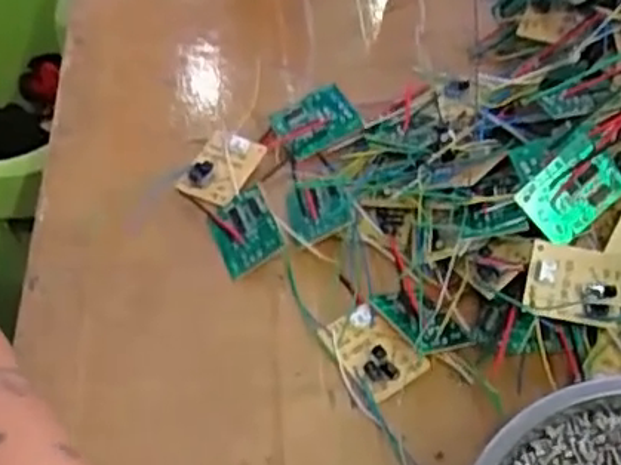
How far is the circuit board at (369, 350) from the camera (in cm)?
35.1
